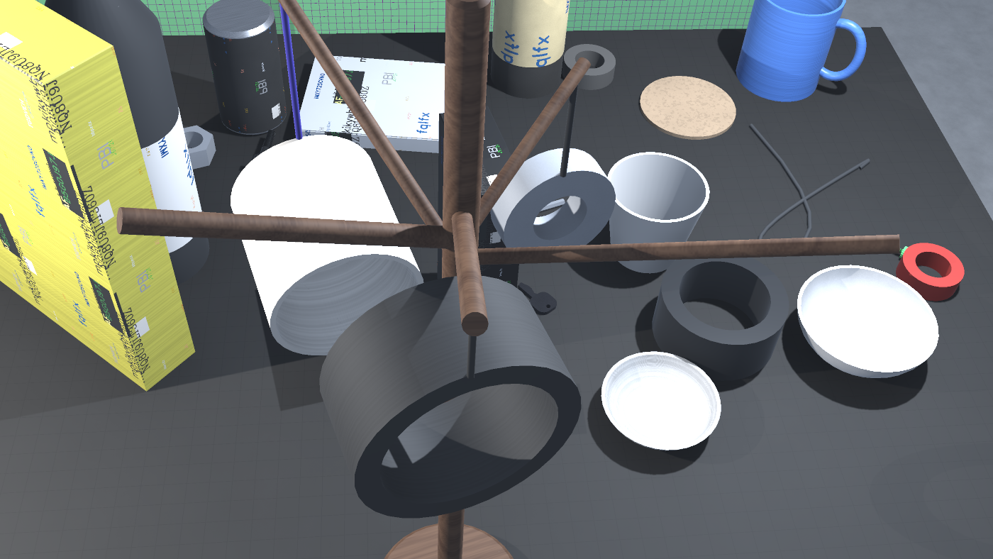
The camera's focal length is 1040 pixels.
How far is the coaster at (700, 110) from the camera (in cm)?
109.4
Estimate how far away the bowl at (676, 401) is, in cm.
82.0
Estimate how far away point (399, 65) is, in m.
1.104
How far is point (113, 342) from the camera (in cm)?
80.9
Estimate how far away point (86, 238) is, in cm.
71.0
